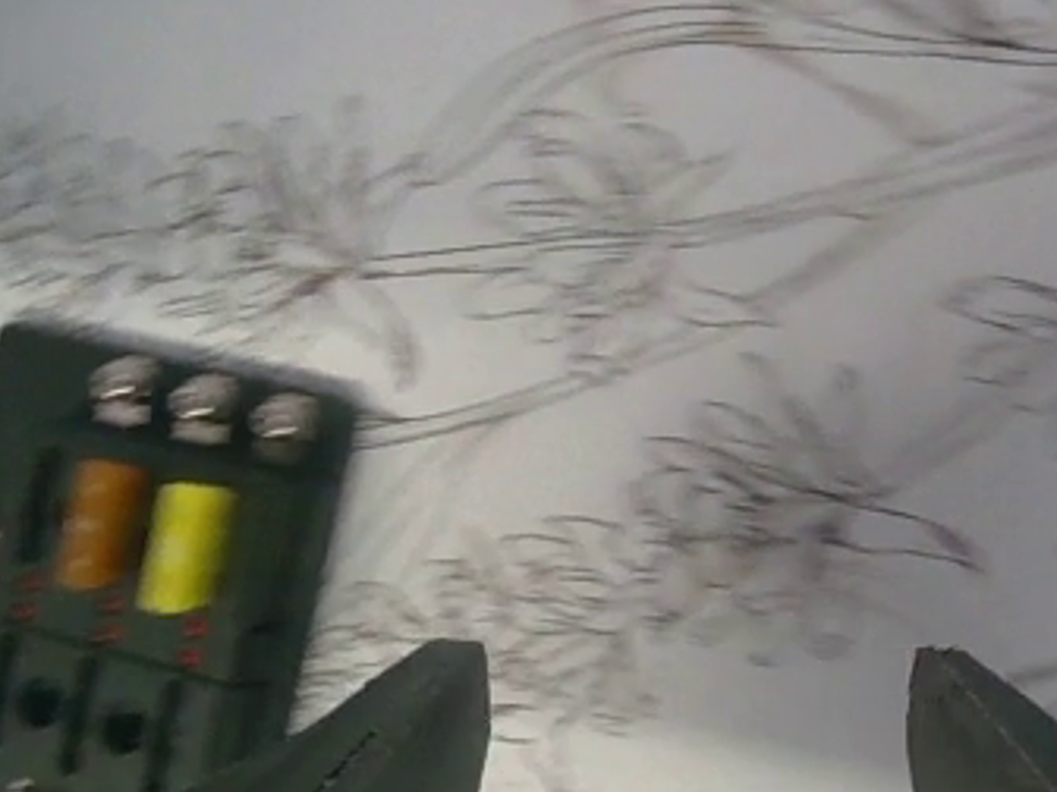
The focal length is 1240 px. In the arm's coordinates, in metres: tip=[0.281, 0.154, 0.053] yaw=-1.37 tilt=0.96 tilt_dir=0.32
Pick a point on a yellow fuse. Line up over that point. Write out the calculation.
Yellow fuse: pixel (190, 517)
Spot straight below the gripper: (731, 661)
Gap right in the image ~ -0.076 m
Gap up in the image ~ 0.022 m
Image right, in the arm's axes = (cos(yaw), sin(yaw)) = (cos(-1.37), sin(-1.37)) = (0.199, -0.980)
Image up, in the arm's axes = (-sin(yaw), cos(yaw)) = (0.980, 0.199)
Move = gap right * image right + gap up * image up = -0.076 * (0.199, -0.980) + 0.022 * (0.980, 0.199) = (0.006, 0.079) m
Goal = tip + move = (0.281, 0.154) + (0.006, 0.079) = (0.287, 0.233) m
Length of the move = sqrt(0.006**2 + 0.079**2) = 0.079 m
Lined up before moving (within 0.02 m)? 0.079 >= 0.02, so no
